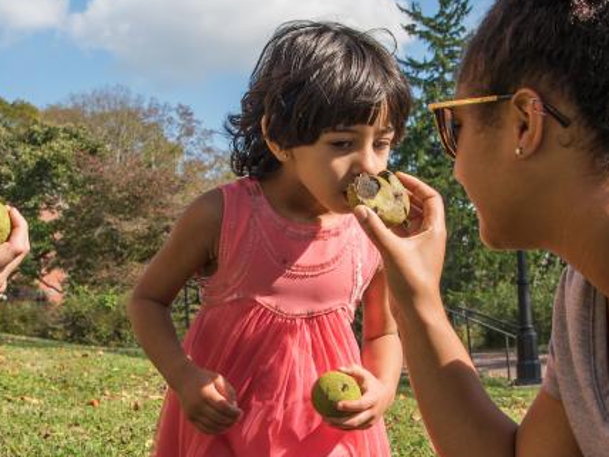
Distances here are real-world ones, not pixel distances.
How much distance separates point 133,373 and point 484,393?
991 centimetres

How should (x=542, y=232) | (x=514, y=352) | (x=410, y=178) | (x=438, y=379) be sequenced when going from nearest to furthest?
1. (x=542, y=232)
2. (x=438, y=379)
3. (x=410, y=178)
4. (x=514, y=352)

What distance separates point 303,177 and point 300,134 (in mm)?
128

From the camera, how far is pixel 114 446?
277 inches

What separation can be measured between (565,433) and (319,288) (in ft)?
3.75

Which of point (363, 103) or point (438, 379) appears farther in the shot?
point (363, 103)

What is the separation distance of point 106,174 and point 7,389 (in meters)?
18.7

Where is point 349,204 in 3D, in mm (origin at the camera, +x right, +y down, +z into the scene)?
(119, -65, 3027)

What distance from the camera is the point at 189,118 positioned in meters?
36.4

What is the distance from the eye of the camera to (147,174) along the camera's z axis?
92.4ft

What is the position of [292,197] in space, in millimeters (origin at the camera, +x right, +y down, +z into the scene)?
(-36, -90, 3269)

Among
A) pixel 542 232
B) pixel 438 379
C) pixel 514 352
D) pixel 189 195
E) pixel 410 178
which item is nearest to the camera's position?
pixel 542 232

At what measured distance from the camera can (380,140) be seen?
127 inches

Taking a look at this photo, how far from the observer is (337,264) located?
323 centimetres

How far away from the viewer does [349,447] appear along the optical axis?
3121 millimetres

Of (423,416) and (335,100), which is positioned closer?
(423,416)

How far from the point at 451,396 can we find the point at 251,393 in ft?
2.98

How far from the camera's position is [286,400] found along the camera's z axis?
3100mm

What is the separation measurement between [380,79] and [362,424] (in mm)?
958

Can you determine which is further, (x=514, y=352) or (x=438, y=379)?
(x=514, y=352)

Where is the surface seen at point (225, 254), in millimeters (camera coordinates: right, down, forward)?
(-223, 72, 3176)

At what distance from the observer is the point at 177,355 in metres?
3.01

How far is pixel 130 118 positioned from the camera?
3747 centimetres
